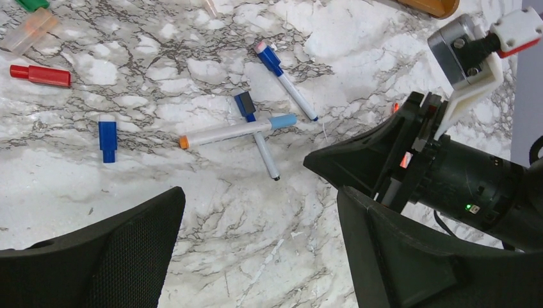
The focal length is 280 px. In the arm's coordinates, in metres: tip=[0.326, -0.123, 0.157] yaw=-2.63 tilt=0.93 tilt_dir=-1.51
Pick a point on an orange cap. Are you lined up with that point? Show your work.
Orange cap: at (184, 141)
Spot straight below the gripper: (190, 168)
Offset right in the picture ≈ -0.007 m
Offset up in the picture ≈ 0.027 m
Picture right, in the arm's axes = (cos(yaw), sin(yaw)) = (cos(-2.63), sin(-2.63)) = (-0.872, -0.490)
Picture up, in the arm's axes = (-sin(yaw), cos(yaw)) = (0.490, -0.872)
Move = offset right * picture right + offset up * picture up = -0.007 * (-0.872, -0.490) + 0.027 * (0.490, -0.872) = (0.019, -0.020) m
New position = tip + move = (0.326, -0.123) + (0.019, -0.020) = (0.345, -0.143) m
Distance to move = sqrt(0.019^2 + (-0.020)^2) = 0.028 m
Lined up (within 0.02 m)? 0.028 >= 0.02, so no
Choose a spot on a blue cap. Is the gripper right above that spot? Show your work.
Blue cap: at (106, 122)
Spot straight below the gripper: (190, 168)
Offset right in the picture ≈ -0.070 m
Offset up in the picture ≈ 0.043 m
Picture right, in the arm's axes = (cos(yaw), sin(yaw)) = (cos(-2.63), sin(-2.63)) = (-0.872, -0.490)
Picture up, in the arm's axes = (-sin(yaw), cos(yaw)) = (0.490, -0.872)
Move = offset right * picture right + offset up * picture up = -0.070 * (-0.872, -0.490) + 0.043 * (0.490, -0.872) = (0.082, -0.003) m
New position = tip + move = (0.326, -0.123) + (0.082, -0.003) = (0.408, -0.126) m
Distance to move = sqrt(0.082^2 + (-0.003)^2) = 0.082 m
Lined up (within 0.02 m)? 0.082 >= 0.02, so no
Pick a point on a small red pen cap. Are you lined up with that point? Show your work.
Small red pen cap: at (40, 75)
Spot straight below the gripper: (190, 168)
Offset right in the picture ≈ -0.110 m
Offset up in the picture ≈ 0.076 m
Picture right, in the arm's axes = (cos(yaw), sin(yaw)) = (cos(-2.63), sin(-2.63)) = (-0.872, -0.490)
Picture up, in the arm's axes = (-sin(yaw), cos(yaw)) = (0.490, -0.872)
Move = offset right * picture right + offset up * picture up = -0.110 * (-0.872, -0.490) + 0.076 * (0.490, -0.872) = (0.133, -0.012) m
New position = tip + move = (0.326, -0.123) + (0.133, -0.012) = (0.459, -0.135) m
Distance to move = sqrt(0.133^2 + (-0.012)^2) = 0.134 m
Lined up (within 0.02 m)? 0.134 >= 0.02, so no
